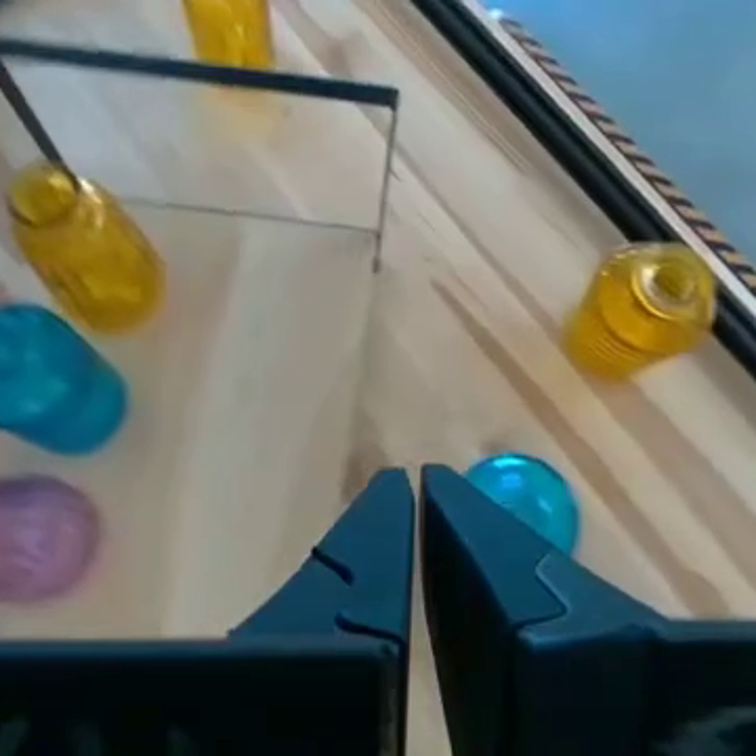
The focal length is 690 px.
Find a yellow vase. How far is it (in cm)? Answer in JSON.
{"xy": [85, 244], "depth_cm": 35.0}
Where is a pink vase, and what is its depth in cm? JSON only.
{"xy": [9, 536], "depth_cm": 32.2}
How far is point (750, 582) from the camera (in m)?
0.431
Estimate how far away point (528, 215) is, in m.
0.504
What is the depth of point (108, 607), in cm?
38.2
